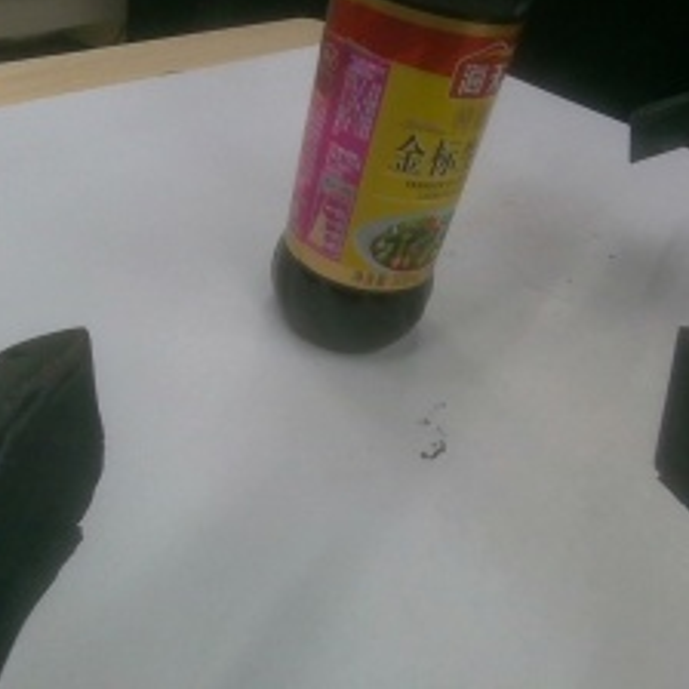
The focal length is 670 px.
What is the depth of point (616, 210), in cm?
42.2
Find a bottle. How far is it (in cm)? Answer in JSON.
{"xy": [429, 4], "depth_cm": 18.2}
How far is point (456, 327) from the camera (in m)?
0.295
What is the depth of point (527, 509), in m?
0.227
